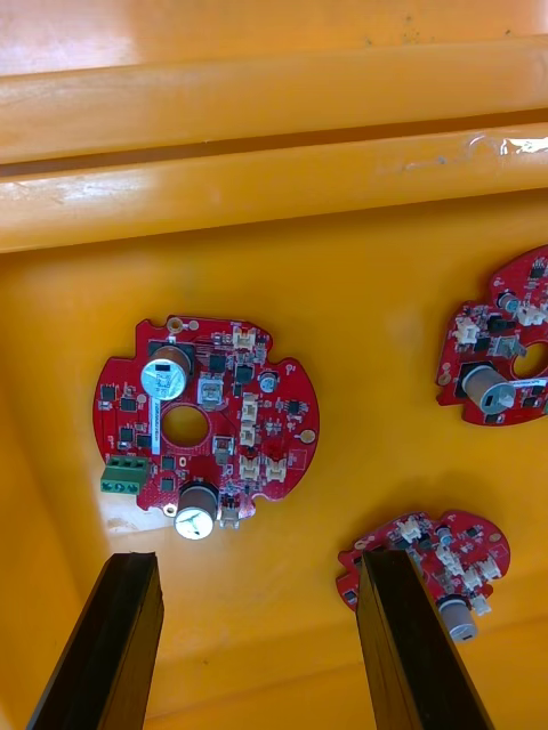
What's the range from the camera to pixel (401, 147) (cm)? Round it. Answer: Close to 10 cm.
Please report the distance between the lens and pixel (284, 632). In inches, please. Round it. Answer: About 10 in.
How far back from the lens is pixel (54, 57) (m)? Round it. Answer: Pixel (54, 57) sits about 0.14 m away.
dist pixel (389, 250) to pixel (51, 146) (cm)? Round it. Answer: I get 13 cm.
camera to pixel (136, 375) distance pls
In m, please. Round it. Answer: That's 0.18 m.
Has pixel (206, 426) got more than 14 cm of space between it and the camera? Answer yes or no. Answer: Yes
